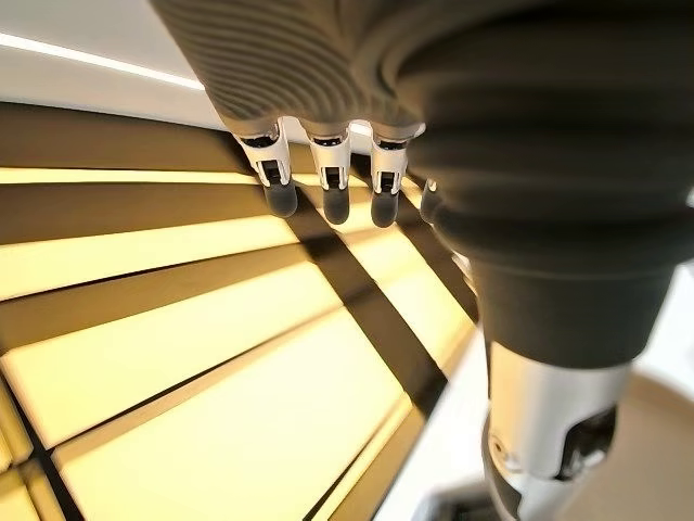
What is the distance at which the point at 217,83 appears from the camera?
83 mm

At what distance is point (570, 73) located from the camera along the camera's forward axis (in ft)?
0.173

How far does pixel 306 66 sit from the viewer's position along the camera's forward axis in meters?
0.073

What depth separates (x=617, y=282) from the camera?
0.078 meters

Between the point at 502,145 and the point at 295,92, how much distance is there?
49 millimetres

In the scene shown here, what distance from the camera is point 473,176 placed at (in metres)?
0.071

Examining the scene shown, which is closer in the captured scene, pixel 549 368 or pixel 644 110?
pixel 644 110

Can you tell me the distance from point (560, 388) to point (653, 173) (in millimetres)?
66

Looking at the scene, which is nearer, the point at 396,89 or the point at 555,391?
the point at 396,89

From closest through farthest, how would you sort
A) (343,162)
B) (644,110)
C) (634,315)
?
1. (644,110)
2. (634,315)
3. (343,162)

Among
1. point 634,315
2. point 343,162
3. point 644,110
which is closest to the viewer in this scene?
point 644,110

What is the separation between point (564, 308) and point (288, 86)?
0.085 meters

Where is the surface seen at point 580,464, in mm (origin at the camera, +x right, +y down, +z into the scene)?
(81, 66, 122)

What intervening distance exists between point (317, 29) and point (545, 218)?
0.193 feet

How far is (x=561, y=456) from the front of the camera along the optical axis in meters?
0.121

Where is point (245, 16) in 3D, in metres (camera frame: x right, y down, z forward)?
(-0.020, -0.049, 0.064)

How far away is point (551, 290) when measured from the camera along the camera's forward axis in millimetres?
83

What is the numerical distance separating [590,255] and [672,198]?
0.017m

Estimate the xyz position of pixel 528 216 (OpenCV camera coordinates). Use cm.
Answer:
(3.7, -1.4, 7.3)

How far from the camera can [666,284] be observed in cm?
7.9

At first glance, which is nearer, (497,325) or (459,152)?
(459,152)

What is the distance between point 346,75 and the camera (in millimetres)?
74

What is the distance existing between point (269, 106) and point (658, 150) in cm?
8.3
